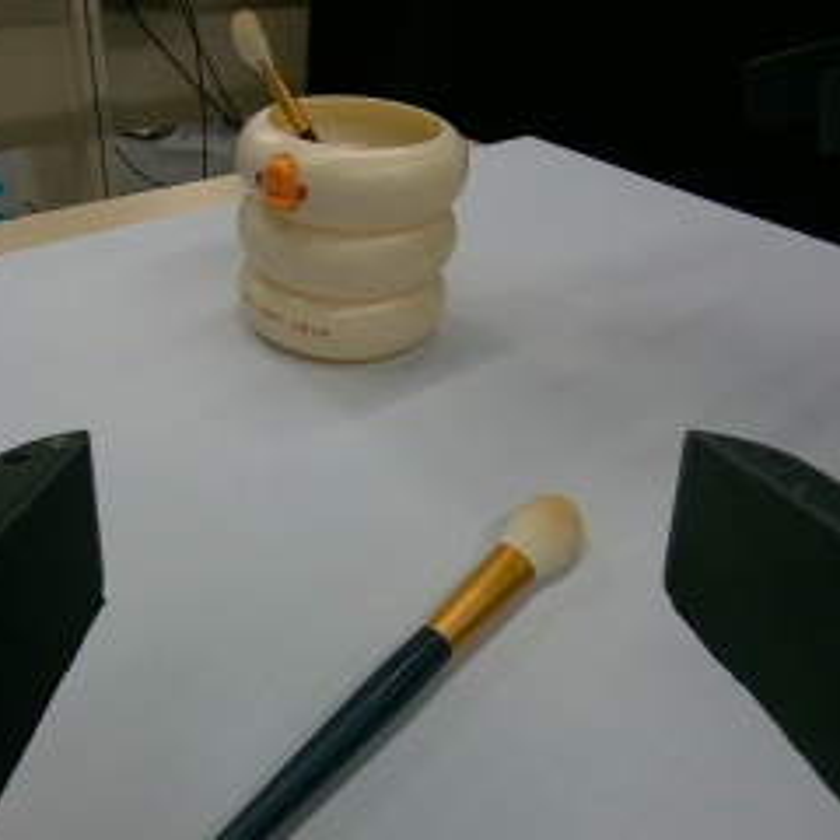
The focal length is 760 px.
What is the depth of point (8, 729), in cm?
7.4
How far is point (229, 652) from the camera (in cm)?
22.6
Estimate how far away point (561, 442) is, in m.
0.317
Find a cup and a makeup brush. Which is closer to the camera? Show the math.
Cup: at (348, 229), depth ≈ 31.0 cm
Makeup brush: at (540, 544), depth ≈ 25.0 cm
Compare the depths: 25.0 < 31.0
Answer: makeup brush
